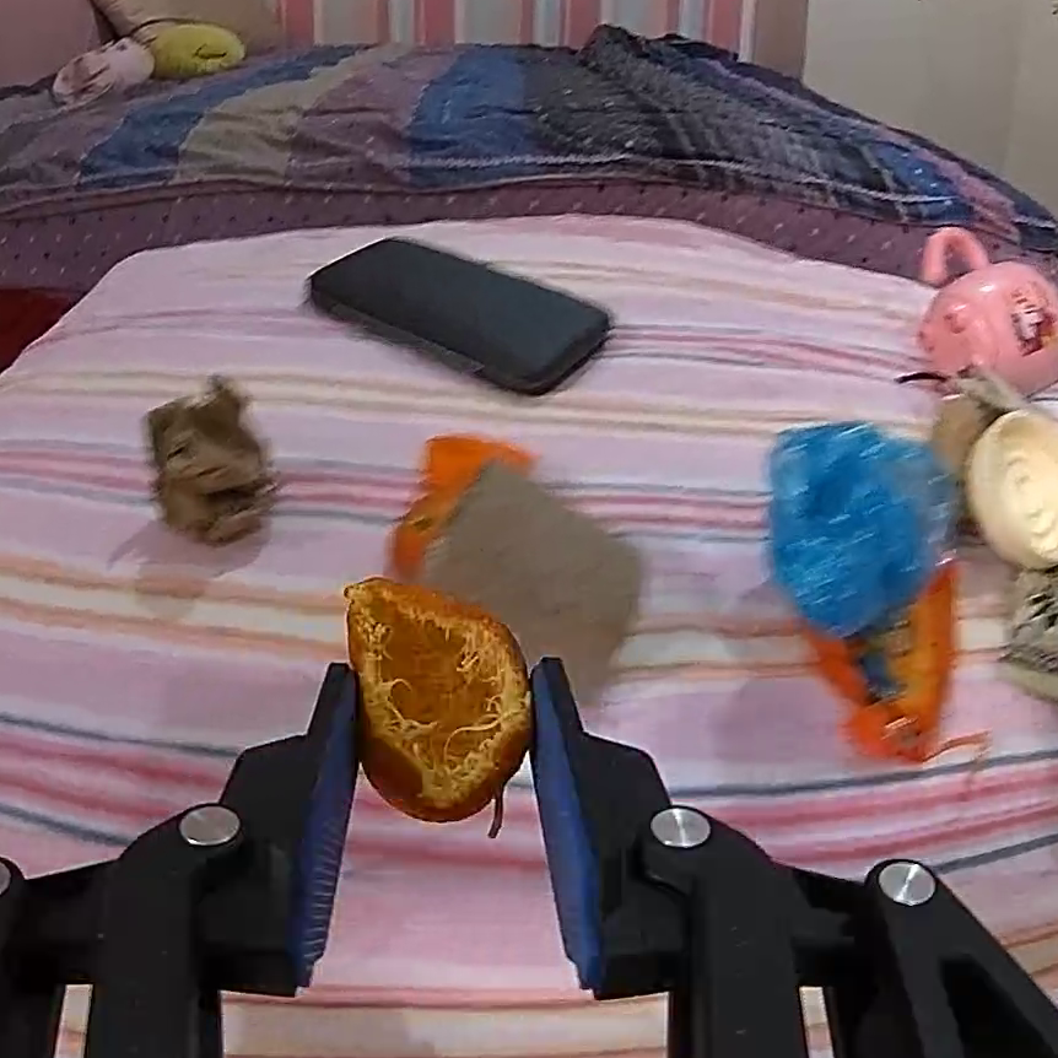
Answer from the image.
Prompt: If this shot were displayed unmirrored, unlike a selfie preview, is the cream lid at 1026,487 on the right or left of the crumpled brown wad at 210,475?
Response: right

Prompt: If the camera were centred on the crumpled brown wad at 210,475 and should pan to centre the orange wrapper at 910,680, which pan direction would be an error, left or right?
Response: left

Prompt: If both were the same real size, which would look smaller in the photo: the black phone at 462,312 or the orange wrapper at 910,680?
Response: the black phone

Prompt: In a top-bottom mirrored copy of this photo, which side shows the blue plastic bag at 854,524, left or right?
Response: right

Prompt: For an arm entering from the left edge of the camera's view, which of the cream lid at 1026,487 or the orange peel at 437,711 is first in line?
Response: the orange peel

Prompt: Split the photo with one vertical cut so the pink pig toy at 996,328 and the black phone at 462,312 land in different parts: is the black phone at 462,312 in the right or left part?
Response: left

